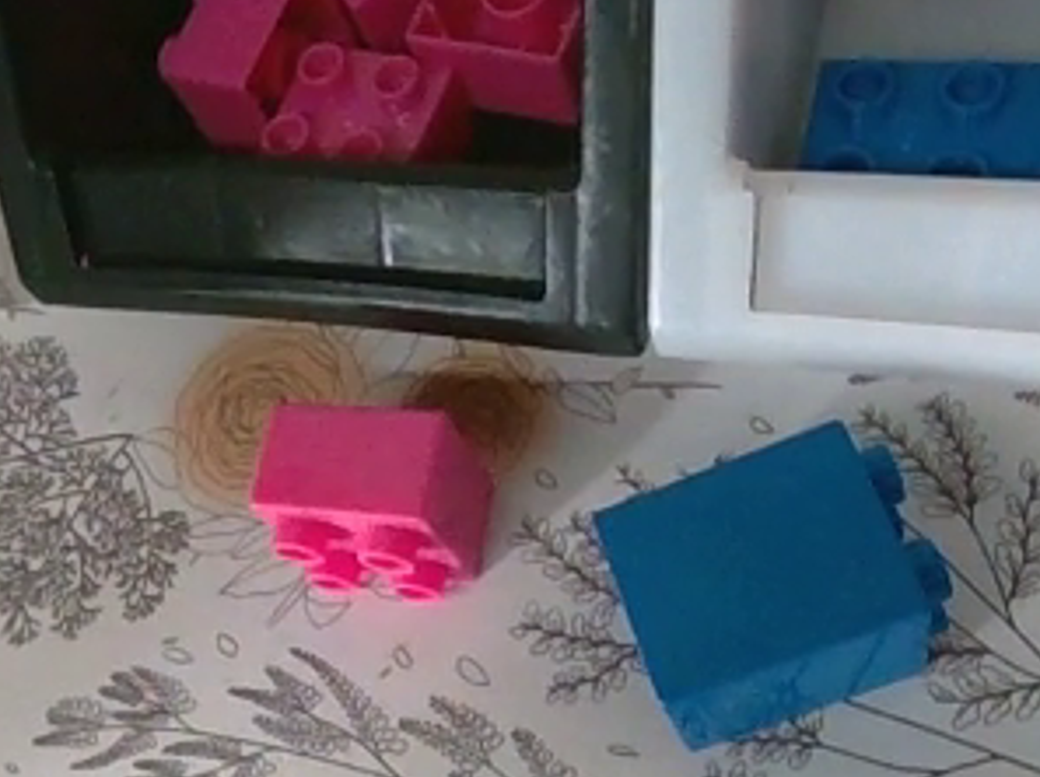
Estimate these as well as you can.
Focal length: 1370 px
**Question:** If the image were mistakenly rotated a full 360 degrees, which side of centre would the blue lego at (779,593) land on, left or right?
[A] right
[B] left
**Answer:** A

**Question:** Suppose a bug flipped the camera feed horizontally. Would the blue lego at (779,593) then show up to the left or right of the pink lego at (369,488)?
[A] right
[B] left
**Answer:** B

